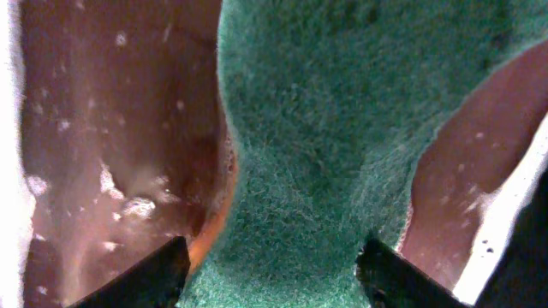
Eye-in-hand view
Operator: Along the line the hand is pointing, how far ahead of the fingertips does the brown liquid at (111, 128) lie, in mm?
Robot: Approximately 10 mm.
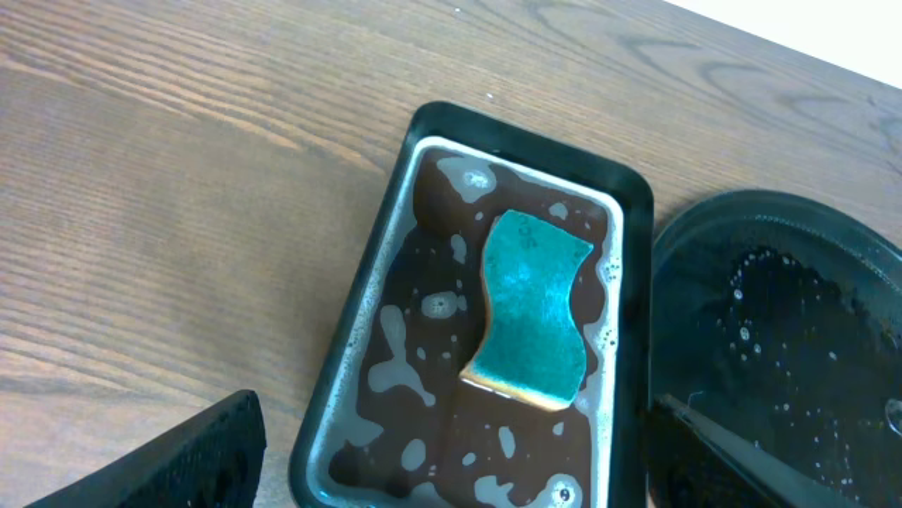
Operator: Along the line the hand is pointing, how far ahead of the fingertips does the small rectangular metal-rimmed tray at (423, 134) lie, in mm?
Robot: Approximately 274 mm.
